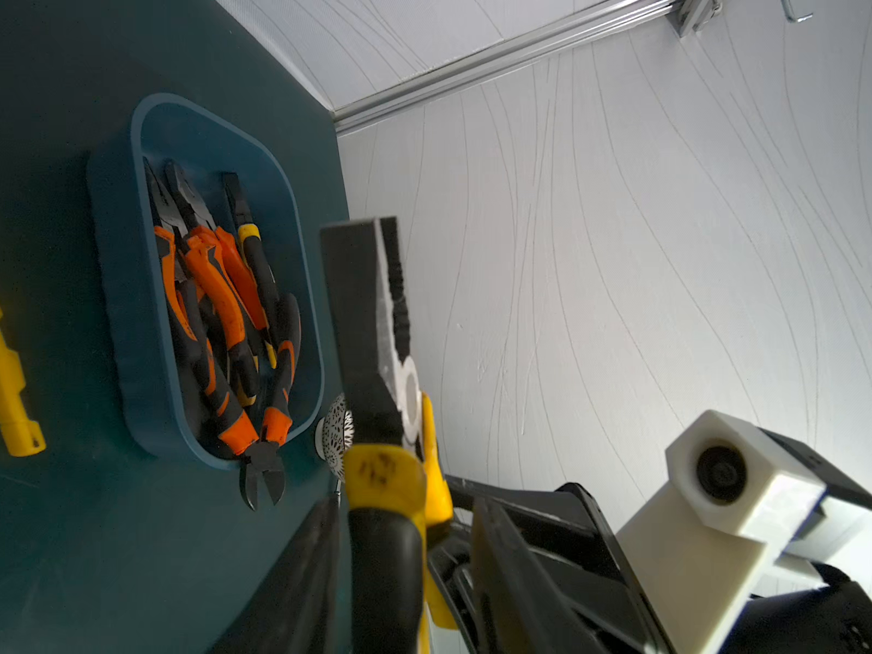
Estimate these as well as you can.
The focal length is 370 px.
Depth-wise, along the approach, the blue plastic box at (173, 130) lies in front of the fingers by 0.247m.
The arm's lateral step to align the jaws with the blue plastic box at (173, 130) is 0.180m left.
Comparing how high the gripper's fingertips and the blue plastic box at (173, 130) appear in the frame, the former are lower.
